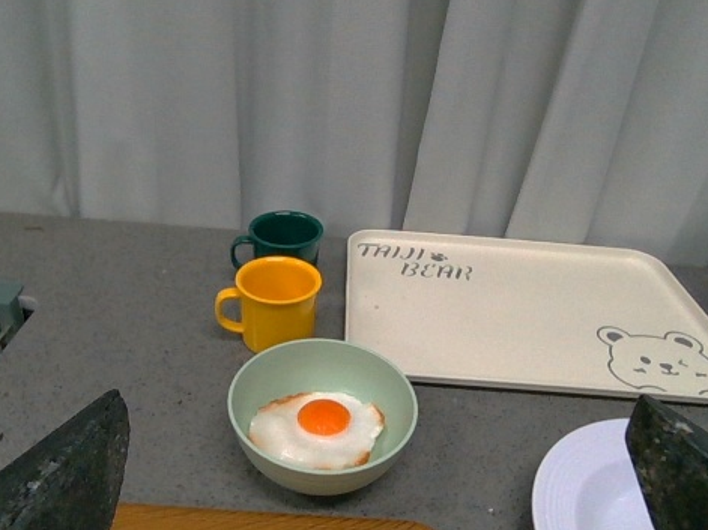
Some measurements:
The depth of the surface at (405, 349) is 22 in.
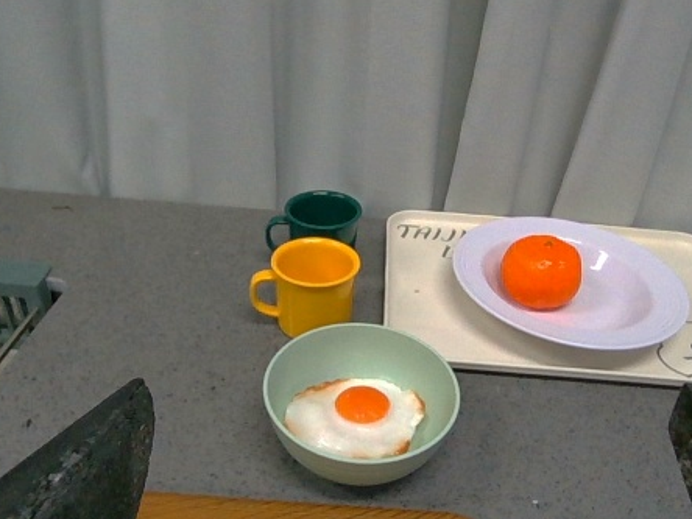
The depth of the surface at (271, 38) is 26 in.
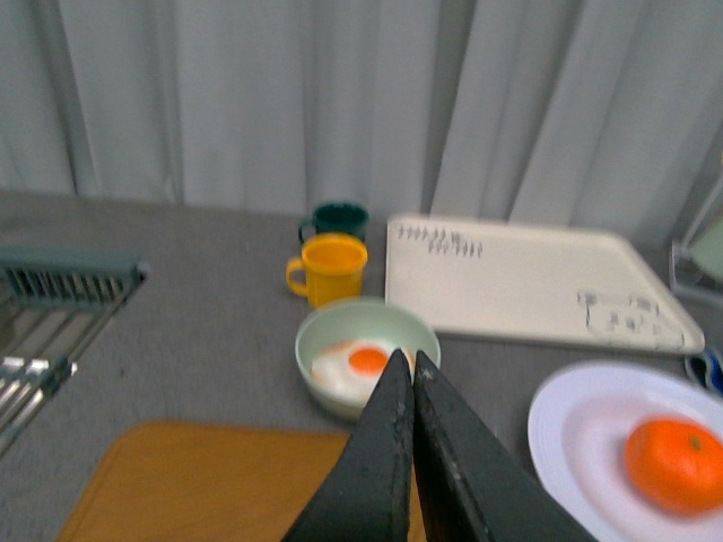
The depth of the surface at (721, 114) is 24 in.
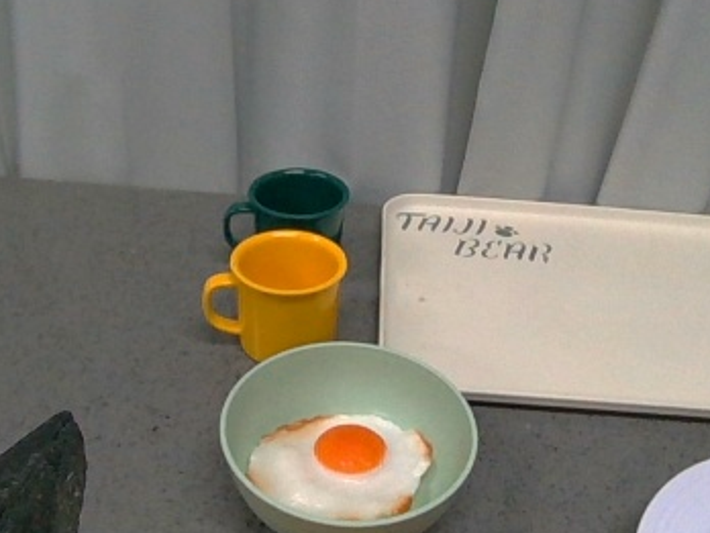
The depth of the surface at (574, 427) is 20 in.
